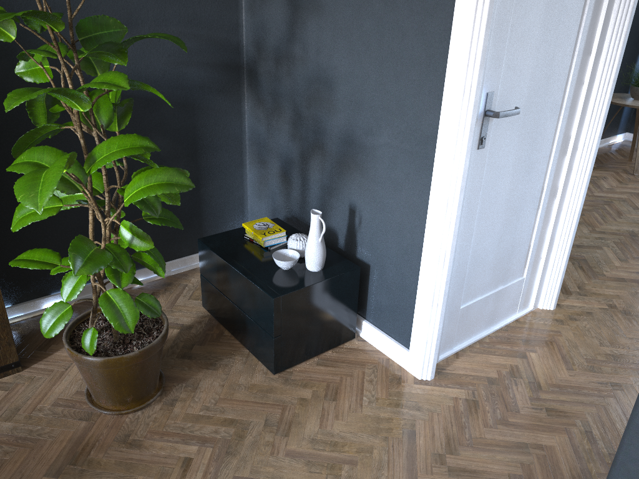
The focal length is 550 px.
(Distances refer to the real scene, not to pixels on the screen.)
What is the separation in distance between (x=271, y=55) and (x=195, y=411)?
1.68m

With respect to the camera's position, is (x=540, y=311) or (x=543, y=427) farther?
(x=540, y=311)

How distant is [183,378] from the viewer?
2.31m

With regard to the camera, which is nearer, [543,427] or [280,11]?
[543,427]

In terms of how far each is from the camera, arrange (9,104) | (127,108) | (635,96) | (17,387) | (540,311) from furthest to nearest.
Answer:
(635,96), (540,311), (17,387), (127,108), (9,104)

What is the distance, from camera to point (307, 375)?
2.35m

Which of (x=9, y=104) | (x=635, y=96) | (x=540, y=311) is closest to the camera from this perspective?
(x=9, y=104)

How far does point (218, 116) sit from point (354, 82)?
936 millimetres

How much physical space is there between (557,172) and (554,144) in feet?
0.51

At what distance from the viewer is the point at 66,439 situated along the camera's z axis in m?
2.00

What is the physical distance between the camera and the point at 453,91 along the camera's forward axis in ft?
6.04

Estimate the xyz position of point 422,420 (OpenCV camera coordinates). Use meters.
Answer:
(0.40, 0.67, 2.14)

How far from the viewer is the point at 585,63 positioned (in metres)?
2.31

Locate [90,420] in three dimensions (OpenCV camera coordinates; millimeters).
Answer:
(-862, 648, 2086)

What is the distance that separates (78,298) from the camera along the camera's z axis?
280 centimetres

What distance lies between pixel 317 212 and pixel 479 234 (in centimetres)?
69

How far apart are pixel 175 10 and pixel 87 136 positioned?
0.71 m

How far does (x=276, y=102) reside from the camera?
274 cm

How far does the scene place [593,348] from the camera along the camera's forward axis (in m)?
2.60

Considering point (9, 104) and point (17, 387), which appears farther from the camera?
point (17, 387)

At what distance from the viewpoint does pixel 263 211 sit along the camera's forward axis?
3.13m

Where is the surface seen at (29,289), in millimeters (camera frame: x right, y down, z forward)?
(-1383, 197, 2635)

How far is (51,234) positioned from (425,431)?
1898 millimetres
